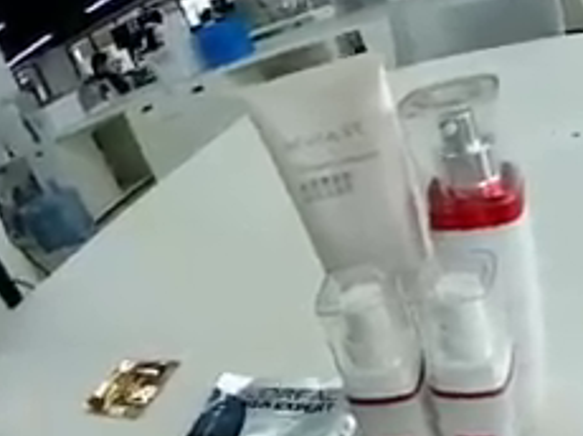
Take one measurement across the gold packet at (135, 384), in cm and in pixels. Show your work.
True span ≈ 6.3 cm
Opposite edges: (106, 414), (160, 360)
Span in pixels = √((160 − 106)² + (414 − 360)²) = 76 px
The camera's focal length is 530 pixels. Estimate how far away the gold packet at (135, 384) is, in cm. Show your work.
Distance = focal length × true span / span in pixels = 530 × 6.3 / 76 = 43.9 cm
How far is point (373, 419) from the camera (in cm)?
19.0
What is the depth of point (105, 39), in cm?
504.1
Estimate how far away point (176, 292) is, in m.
0.533
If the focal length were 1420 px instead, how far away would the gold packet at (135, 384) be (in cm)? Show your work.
Distance = focal length × true span / span in pixels = 1420 × 6.3 / 76 = 117.7 cm
